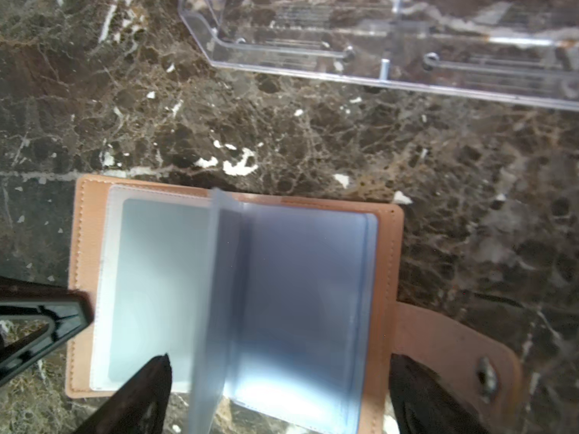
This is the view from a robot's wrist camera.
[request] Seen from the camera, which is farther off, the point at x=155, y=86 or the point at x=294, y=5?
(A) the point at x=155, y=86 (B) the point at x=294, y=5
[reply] A
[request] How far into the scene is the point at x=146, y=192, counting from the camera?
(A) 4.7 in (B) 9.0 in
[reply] A
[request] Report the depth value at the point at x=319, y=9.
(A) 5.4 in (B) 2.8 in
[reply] A
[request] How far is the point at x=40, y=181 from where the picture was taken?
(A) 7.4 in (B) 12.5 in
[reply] A
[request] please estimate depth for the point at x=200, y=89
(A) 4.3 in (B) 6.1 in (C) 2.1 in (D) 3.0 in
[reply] B
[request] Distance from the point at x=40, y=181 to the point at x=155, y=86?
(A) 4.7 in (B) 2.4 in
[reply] A
